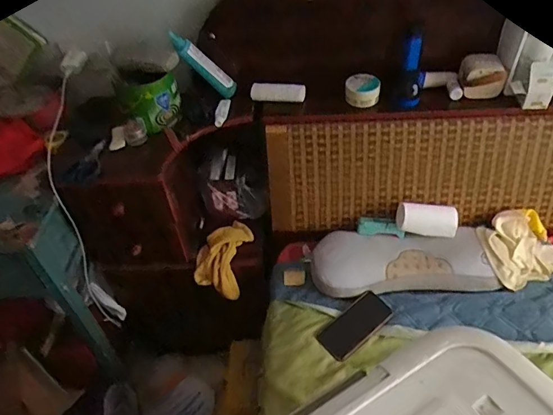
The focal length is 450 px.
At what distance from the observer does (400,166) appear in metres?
1.072

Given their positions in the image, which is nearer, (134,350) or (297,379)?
(297,379)

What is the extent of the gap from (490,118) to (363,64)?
335 mm

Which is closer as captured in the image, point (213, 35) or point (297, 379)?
point (297, 379)

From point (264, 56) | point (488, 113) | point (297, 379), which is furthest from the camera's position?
point (264, 56)

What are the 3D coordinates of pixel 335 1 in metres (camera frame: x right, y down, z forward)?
(0.140, -0.491, 1.067)

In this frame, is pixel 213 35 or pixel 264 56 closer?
pixel 213 35

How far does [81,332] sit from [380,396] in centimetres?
83.6

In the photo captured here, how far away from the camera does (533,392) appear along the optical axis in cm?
51.8

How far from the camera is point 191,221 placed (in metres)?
1.194

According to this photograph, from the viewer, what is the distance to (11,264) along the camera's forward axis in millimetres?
835

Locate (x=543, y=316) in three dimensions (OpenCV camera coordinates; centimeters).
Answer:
(56.5, 23.1, 94.6)

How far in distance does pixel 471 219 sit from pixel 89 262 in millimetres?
954

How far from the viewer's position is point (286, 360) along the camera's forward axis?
906mm

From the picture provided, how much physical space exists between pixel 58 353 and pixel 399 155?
98.4 cm

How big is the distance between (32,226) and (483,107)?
975mm

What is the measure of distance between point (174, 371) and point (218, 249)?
477 millimetres

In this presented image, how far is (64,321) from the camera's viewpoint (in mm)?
1080

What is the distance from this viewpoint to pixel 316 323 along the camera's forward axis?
96.9 centimetres

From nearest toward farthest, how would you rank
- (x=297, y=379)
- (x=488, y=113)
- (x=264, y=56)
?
(x=297, y=379) < (x=488, y=113) < (x=264, y=56)

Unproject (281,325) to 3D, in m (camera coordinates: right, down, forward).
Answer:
(0.012, 0.255, 0.963)

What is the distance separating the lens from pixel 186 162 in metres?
1.058

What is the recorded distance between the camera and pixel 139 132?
1.007 metres
